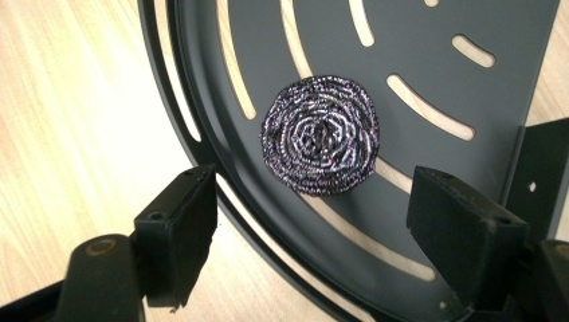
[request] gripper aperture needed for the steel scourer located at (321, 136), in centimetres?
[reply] Approximately 5.4 cm.
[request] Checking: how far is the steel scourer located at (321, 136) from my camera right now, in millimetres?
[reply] Close to 131 mm.
